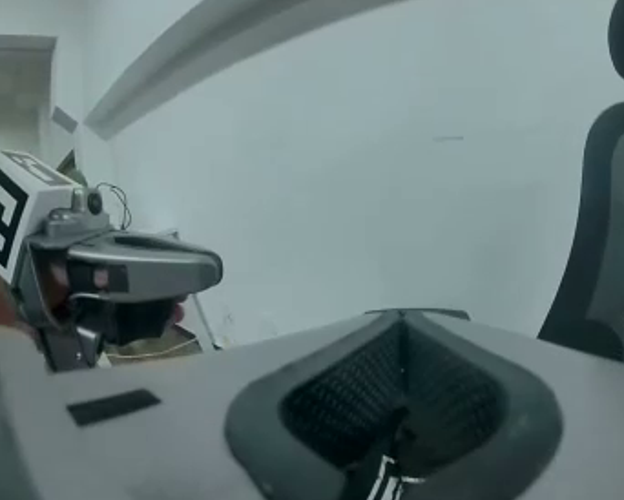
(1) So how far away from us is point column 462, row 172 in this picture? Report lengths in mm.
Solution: About 486 millimetres
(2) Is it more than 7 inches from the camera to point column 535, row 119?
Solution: Yes
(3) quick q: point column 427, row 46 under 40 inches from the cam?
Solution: Yes
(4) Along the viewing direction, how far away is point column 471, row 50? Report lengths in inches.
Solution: About 14.5 inches
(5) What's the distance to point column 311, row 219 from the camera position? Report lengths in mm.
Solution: About 782 millimetres
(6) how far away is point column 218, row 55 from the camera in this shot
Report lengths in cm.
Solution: About 78.1 centimetres
